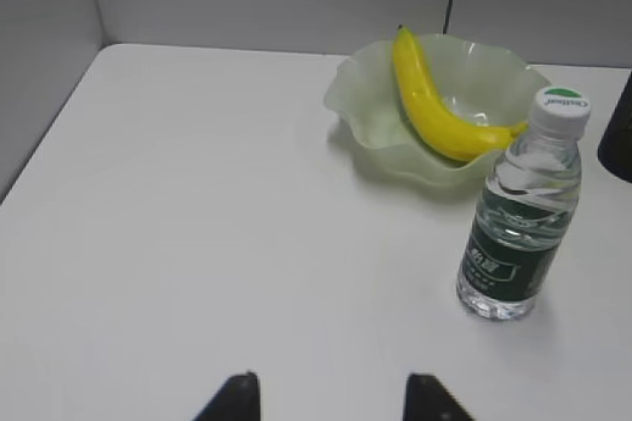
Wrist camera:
true width of the upright bottle at x=521, y=219	5.7 cm
range the plate at x=381, y=114 to the banana at x=433, y=95	6.0 cm
front-most of the plate at x=381, y=114, the upright bottle at x=521, y=219	the upright bottle
